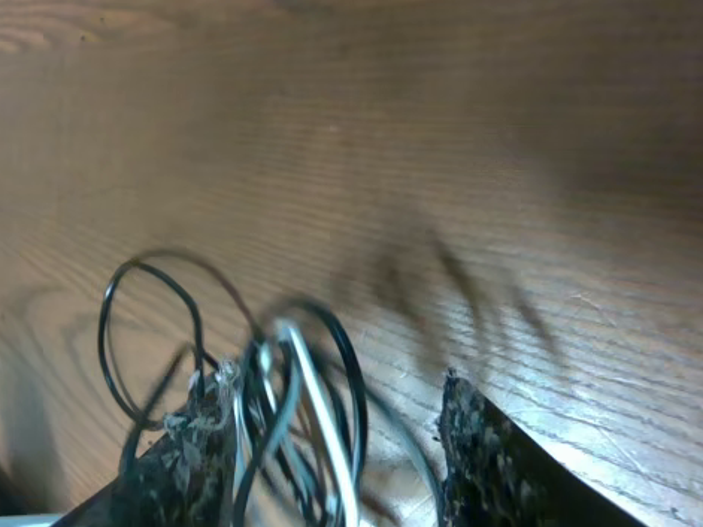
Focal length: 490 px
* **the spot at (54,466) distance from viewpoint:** 36 cm
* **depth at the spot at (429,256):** 19 cm
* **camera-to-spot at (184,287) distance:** 27 cm
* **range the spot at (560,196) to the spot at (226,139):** 17 cm
